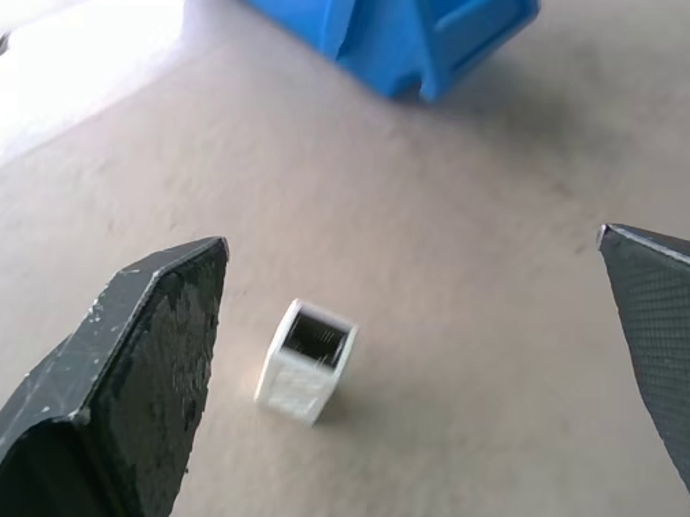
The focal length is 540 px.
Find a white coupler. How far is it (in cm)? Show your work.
Location: (306, 360)
Opposite edges: (268, 348), (339, 376)
Apparent size = sqrt((339 - 268)^2 + (376 - 348)^2) = 76 px
Physical size: about 1.8 cm
Distance = focal length * physical size / apparent size = 540 * 1.8 / 76 = 12.8 cm
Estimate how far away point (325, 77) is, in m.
0.26
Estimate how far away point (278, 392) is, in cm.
14.6
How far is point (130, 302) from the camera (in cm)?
7.0
